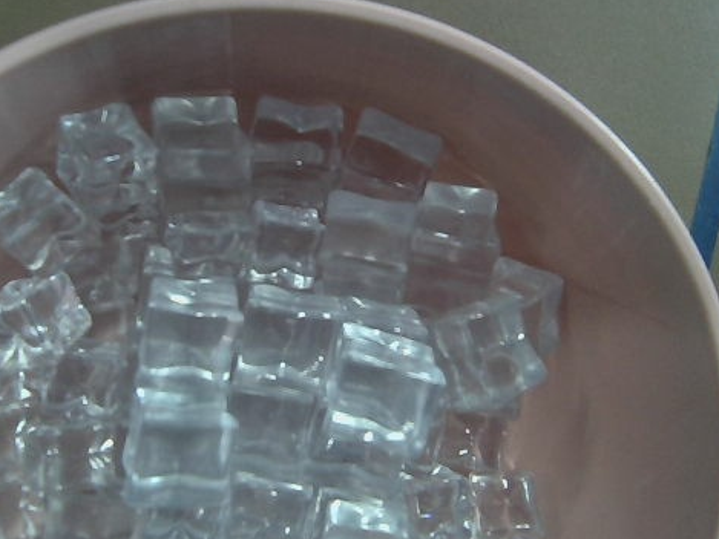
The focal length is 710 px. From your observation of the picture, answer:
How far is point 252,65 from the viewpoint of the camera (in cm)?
15.6

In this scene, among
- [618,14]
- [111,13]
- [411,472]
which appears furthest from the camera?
[618,14]

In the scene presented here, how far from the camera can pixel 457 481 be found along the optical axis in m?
0.20

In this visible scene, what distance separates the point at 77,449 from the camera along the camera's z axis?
186mm

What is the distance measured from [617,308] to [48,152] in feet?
0.47

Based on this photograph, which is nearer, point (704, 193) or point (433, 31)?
point (433, 31)

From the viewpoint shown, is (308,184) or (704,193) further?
(704,193)

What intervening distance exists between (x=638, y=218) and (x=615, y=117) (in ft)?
0.33

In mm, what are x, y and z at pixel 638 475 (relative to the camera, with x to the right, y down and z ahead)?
(69, 51, 181)

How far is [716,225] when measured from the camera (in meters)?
0.25

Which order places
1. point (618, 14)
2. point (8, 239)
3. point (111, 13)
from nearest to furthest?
point (111, 13) < point (8, 239) < point (618, 14)

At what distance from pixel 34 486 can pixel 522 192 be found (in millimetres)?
149

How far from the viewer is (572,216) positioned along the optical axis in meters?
0.17

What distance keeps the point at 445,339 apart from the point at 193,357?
0.07 m

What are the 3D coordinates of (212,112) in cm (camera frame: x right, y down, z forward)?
(-3.7, -3.9, 17.3)

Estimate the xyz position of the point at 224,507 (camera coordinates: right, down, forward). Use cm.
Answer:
(-3.5, 6.2, 18.5)

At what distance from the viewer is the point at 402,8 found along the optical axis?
0.22 meters

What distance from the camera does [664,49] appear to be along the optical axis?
23.4cm

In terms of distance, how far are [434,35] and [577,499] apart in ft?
0.45

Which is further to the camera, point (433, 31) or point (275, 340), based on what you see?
point (275, 340)

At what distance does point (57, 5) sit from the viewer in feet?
0.68

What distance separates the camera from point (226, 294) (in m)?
0.18

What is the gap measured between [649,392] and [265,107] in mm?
117
